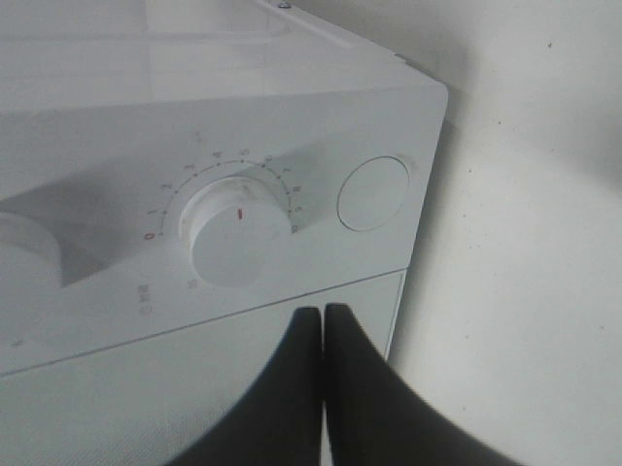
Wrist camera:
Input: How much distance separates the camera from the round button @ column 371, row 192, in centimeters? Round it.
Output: 20 cm
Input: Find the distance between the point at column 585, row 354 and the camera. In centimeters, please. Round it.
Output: 16 cm
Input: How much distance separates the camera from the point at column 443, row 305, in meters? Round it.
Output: 0.23 m
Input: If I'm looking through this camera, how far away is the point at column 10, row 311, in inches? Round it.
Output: 6 in
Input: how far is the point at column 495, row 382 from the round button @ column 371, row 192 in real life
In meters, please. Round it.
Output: 0.09 m
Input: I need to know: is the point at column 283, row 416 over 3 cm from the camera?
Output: Yes
